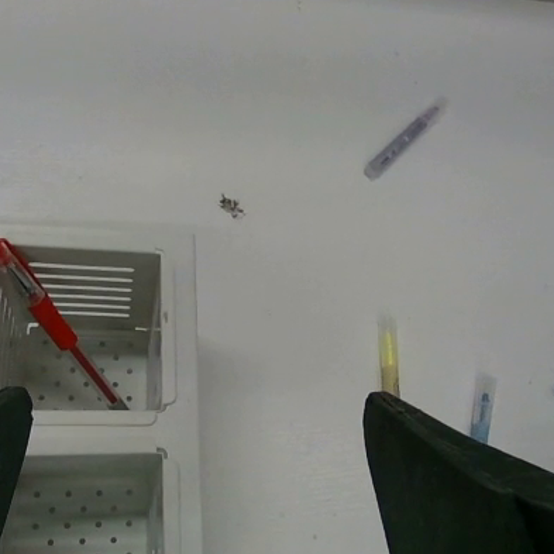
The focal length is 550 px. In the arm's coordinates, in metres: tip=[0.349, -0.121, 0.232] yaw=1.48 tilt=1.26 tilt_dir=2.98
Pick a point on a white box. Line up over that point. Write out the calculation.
White box: at (181, 329)
Spot straight below the gripper: (156, 452)
Error right in the picture ≈ 0.008 m
Error up in the picture ≈ 0.054 m
Picture right, in the arm's axes = (cos(yaw), sin(yaw)) = (cos(1.48), sin(1.48)) = (0.091, 0.996)
Picture up, in the arm's axes = (-sin(yaw), cos(yaw)) = (-0.996, 0.091)
Move = error right × picture right + error up × picture up = 0.008 × (0.091, 0.996) + 0.054 × (-0.996, 0.091) = (-0.053, 0.013) m
Goal = tip + move = (0.349, -0.121) + (-0.053, 0.013) = (0.296, -0.108) m
Distance to move = √((-0.053)² + 0.013²) = 0.055 m
Lined up to begin with (within 0.02 m)? 0.055 ≥ 0.02, so no
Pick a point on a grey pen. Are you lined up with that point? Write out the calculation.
Grey pen: at (403, 138)
Spot straight below the gripper: (156, 452)
Error right in the picture ≈ 0.209 m
Error up in the picture ≈ 0.289 m
Picture right, in the arm's axes = (cos(yaw), sin(yaw)) = (cos(1.48), sin(1.48)) = (0.091, 0.996)
Picture up, in the arm's axes = (-sin(yaw), cos(yaw)) = (-0.996, 0.091)
Move = error right × picture right + error up × picture up = 0.209 × (0.091, 0.996) + 0.289 × (-0.996, 0.091) = (-0.269, 0.234) m
Goal = tip + move = (0.349, -0.121) + (-0.269, 0.234) = (0.080, 0.113) m
Distance to move = √((-0.269)² + 0.234²) = 0.357 m
Lined up (within 0.02 m)? 0.357 ≥ 0.02, so no
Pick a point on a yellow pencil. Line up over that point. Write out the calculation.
Yellow pencil: at (389, 360)
Spot straight below the gripper: (156, 452)
Error right in the picture ≈ 0.183 m
Error up in the picture ≈ 0.095 m
Picture right, in the arm's axes = (cos(yaw), sin(yaw)) = (cos(1.48), sin(1.48)) = (0.091, 0.996)
Picture up, in the arm's axes = (-sin(yaw), cos(yaw)) = (-0.996, 0.091)
Move = error right × picture right + error up × picture up = 0.183 × (0.091, 0.996) + 0.095 × (-0.996, 0.091) = (-0.078, 0.191) m
Goal = tip + move = (0.349, -0.121) + (-0.078, 0.191) = (0.271, 0.070) m
Distance to move = √((-0.078)² + 0.191²) = 0.206 m
Lined up to begin with (within 0.02 m)? 0.206 ≥ 0.02, so no
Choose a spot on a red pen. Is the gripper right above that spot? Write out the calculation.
Red pen: at (51, 326)
Spot straight below the gripper: (156, 452)
Error right in the picture ≈ -0.050 m
Error up in the picture ≈ 0.061 m
Picture right, in the arm's axes = (cos(yaw), sin(yaw)) = (cos(1.48), sin(1.48)) = (0.091, 0.996)
Picture up, in the arm's axes = (-sin(yaw), cos(yaw)) = (-0.996, 0.091)
Move = error right × picture right + error up × picture up = -0.050 × (0.091, 0.996) + 0.061 × (-0.996, 0.091) = (-0.065, -0.044) m
Goal = tip + move = (0.349, -0.121) + (-0.065, -0.044) = (0.284, -0.165) m
Distance to move = √((-0.065)² + (-0.044)²) = 0.078 m
Lined up (within 0.02 m)? 0.078 ≥ 0.02, so no
